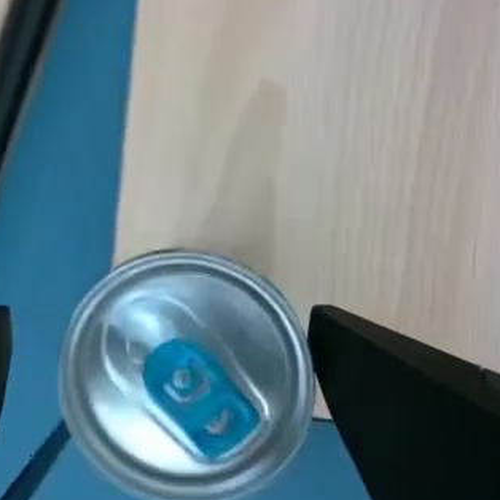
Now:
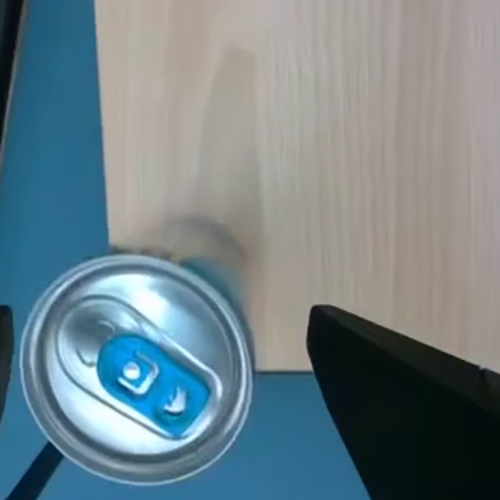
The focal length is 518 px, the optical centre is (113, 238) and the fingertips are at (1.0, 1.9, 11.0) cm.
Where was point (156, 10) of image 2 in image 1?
[198, 36]
